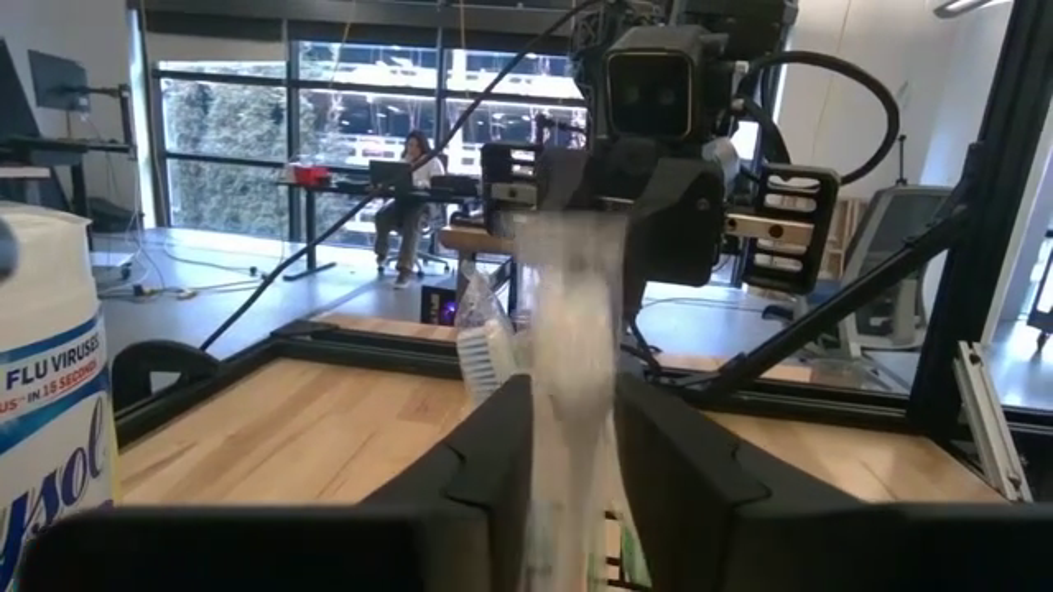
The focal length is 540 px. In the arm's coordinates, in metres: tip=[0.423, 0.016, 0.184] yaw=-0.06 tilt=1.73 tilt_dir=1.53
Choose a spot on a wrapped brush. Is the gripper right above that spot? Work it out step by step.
Wrapped brush: pixel (566, 329)
Going straight down, the gripper lands at: (579, 393)
Offset right in the picture ≈ -0.003 m
Offset up in the picture ≈ 0.003 m
Picture right, in the arm's axes = (cos(yaw), sin(yaw)) = (cos(-0.06), sin(-0.06)) = (0.998, -0.060)
Picture up, in the arm's axes = (-sin(yaw), cos(yaw)) = (0.060, 0.998)
Move = offset right × picture right + offset up × picture up = -0.003 × (0.998, -0.060) + 0.003 × (0.060, 0.998) = (-0.003, 0.003) m
Target = tip + move = (0.423, 0.016) + (-0.003, 0.003) = (0.420, 0.019) m
Length of the move = √((-0.003)² + 0.003²) = 0.004 m
Lined up (within 0.02 m)? 0.004 < 0.02, so yes
